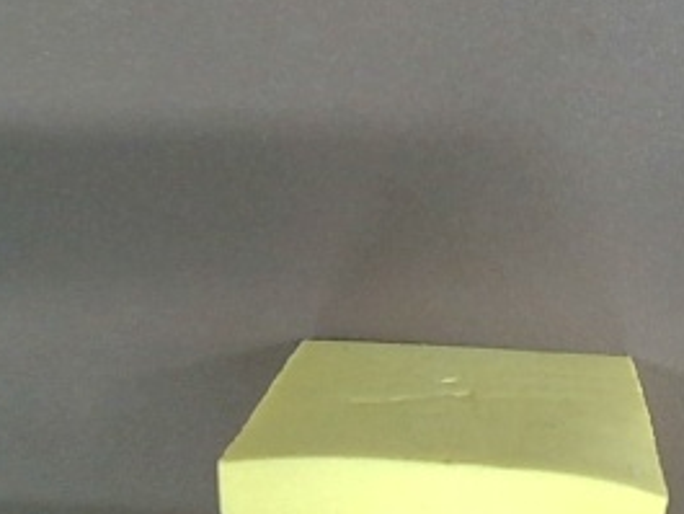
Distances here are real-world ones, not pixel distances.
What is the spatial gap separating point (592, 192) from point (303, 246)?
0.181ft

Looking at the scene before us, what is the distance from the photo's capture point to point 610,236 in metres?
0.179

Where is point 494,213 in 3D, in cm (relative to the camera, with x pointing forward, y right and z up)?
(18.3, 2.8, 0.8)

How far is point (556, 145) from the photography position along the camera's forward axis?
17.9 cm

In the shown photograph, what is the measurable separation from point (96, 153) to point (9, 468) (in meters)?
0.067

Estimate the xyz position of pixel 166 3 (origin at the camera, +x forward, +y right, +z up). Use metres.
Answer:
(0.190, -0.032, 0.047)

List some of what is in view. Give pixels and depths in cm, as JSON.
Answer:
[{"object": "yellow block", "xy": [445, 466], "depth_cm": 13.1}]

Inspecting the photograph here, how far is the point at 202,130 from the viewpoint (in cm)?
19.3

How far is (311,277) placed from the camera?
7.63 inches

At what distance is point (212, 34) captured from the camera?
18.9cm

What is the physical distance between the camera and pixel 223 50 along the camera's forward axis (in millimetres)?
189

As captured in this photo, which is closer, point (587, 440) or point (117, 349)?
point (587, 440)

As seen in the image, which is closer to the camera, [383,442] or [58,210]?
[383,442]

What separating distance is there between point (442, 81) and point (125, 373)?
8.5cm

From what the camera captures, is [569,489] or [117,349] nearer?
[569,489]

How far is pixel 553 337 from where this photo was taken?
185 mm

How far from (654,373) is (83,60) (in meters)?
0.122

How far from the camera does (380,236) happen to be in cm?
18.9
